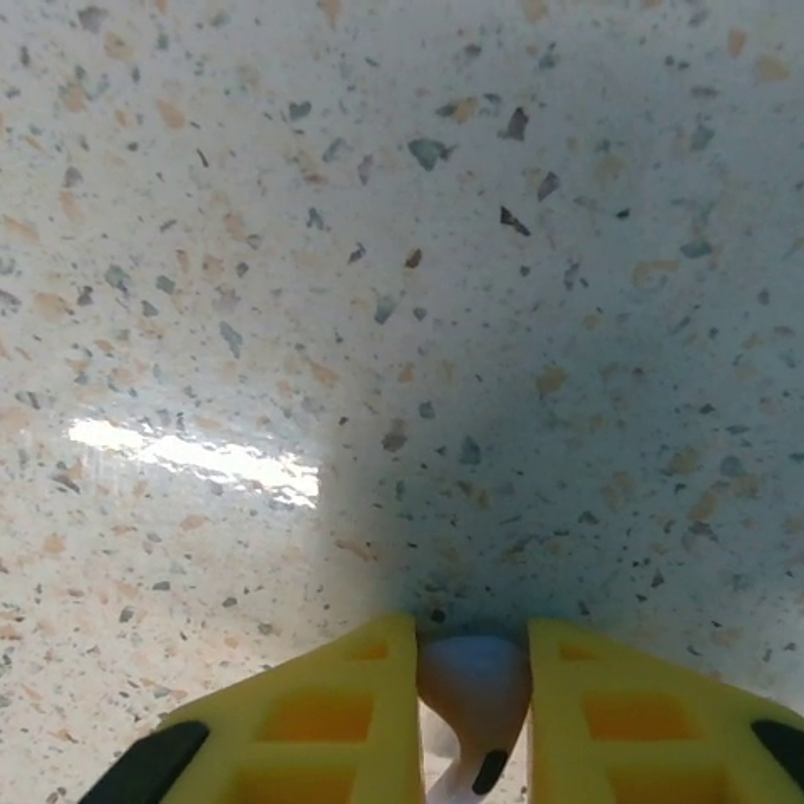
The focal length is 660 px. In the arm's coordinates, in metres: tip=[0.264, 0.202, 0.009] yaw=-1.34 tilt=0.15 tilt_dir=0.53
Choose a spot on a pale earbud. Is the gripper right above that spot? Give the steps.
Pale earbud: pixel (474, 689)
Spot straight below the gripper: (476, 652)
Error right in the image ~ 0.000 m
Error up in the image ~ -0.001 m
Image right, in the arm's axes = (cos(yaw), sin(yaw)) = (cos(-1.34), sin(-1.34)) = (0.229, -0.973)
Image up, in the arm's axes = (-sin(yaw), cos(yaw)) = (0.973, 0.229)
Move = error right * image right + error up * image up = 0.000 * (0.229, -0.973) + (-0.001) * (0.973, 0.229) = (-0.001, 0.000) m
Target = tip + move = (0.264, 0.202) + (-0.001, 0.000) = (0.263, 0.202) m
Distance to move = sqrt((-0.001)**2 + 0.000**2) = 0.001 m
Lined up (within 0.02 m)? 0.001 < 0.02, so yes
